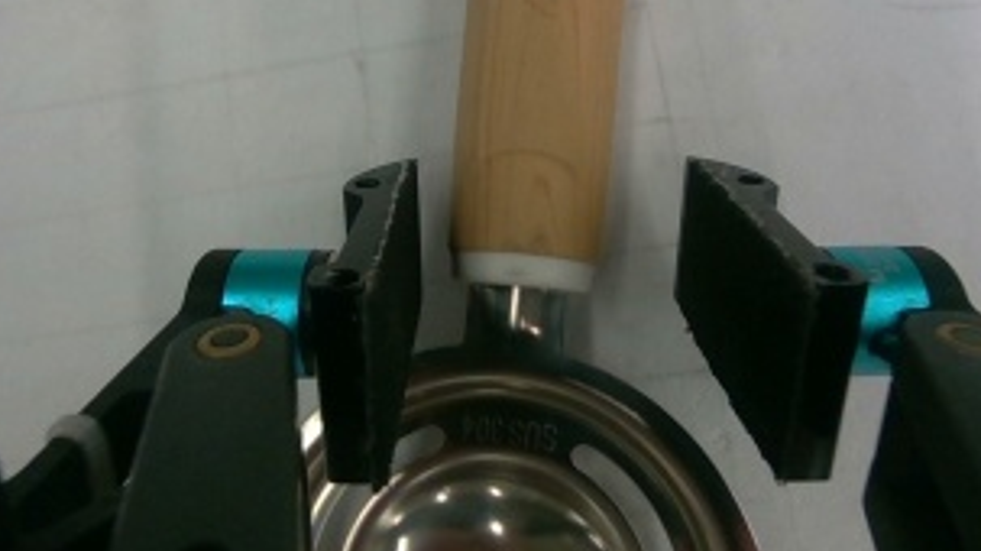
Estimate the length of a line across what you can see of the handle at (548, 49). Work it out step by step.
True size ≈ 2.2 cm
Edge pixels: (466, 43), (621, 55)
Size in the image = √((621 − 466)² + (55 − 43)²) = 155 px
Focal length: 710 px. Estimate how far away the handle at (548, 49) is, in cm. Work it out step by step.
Depth = focal length × true size ÷ size in the image = 710 × 2.2 ÷ 155 = 10.1 cm
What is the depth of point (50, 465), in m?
0.057
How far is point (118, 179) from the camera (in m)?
0.118
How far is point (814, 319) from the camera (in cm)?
6.5
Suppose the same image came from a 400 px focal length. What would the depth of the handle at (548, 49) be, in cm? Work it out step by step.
Depth = focal length × true size ÷ size in the image = 400 × 2.2 ÷ 155 = 5.7 cm
